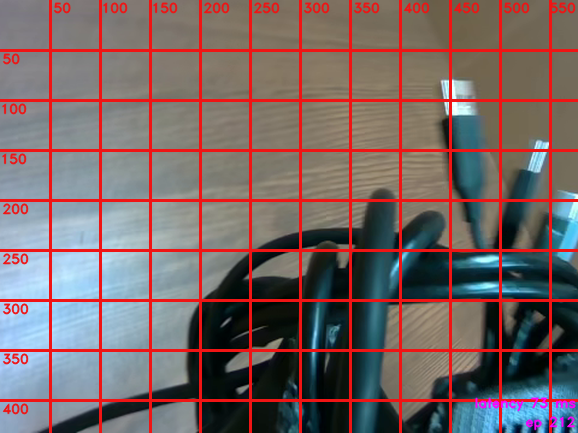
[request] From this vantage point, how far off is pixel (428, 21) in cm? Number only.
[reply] 80.0
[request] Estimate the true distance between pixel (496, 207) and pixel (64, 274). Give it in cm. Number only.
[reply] 68.3
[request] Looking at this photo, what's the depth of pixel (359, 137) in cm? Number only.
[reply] 57.5
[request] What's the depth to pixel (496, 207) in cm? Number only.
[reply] 70.2
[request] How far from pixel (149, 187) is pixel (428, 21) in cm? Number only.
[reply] 70.2
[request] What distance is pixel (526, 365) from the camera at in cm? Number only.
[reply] 12.1
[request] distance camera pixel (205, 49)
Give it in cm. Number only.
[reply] 48.9
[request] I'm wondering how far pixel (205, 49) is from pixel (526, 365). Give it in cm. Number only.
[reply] 48.1
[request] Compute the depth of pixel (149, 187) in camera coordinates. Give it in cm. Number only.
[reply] 40.1
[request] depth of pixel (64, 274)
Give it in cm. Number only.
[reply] 34.2
